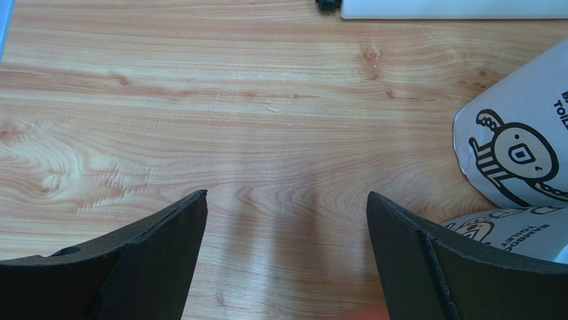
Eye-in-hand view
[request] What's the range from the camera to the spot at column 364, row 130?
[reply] 0.231 m
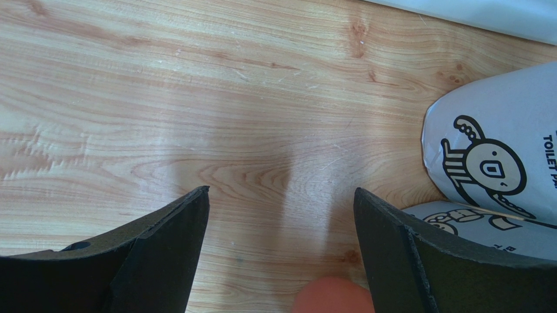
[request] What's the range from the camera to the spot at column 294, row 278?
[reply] 0.214 m
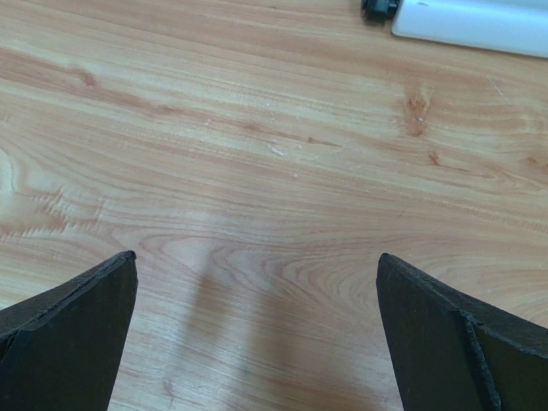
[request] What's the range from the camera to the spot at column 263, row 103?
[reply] 0.272 m
